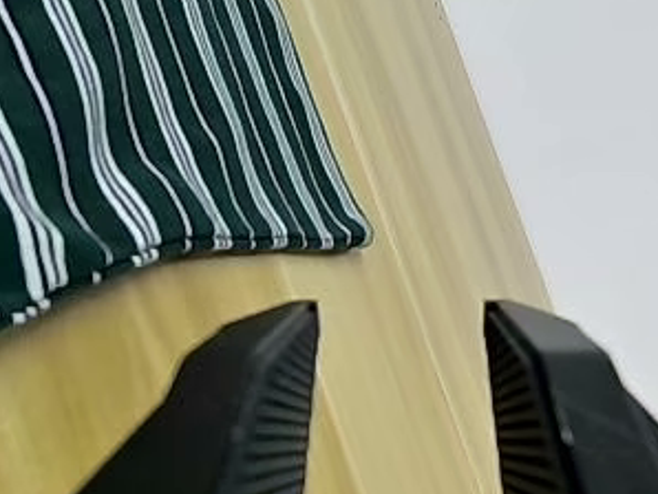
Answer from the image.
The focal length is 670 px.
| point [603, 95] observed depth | 23.8 inches. |
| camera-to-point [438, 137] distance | 20.7 inches. |
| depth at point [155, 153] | 8.9 inches. |
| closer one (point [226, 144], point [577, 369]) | Point [577, 369]. |
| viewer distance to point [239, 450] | 2.5 inches. |
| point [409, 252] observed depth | 16.0 inches. |
